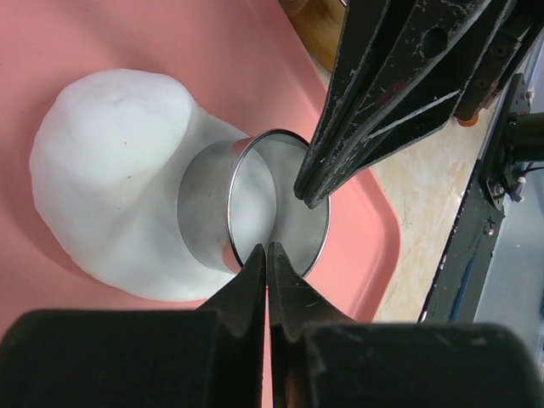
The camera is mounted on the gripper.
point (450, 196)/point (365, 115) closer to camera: Point (365, 115).
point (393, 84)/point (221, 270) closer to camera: Point (393, 84).
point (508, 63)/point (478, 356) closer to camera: Point (478, 356).
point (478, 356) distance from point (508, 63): 14.9 centimeters.
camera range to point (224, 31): 18.4 centimeters.
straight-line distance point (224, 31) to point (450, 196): 30.7 centimeters.
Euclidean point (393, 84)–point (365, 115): 1.5 centimeters.
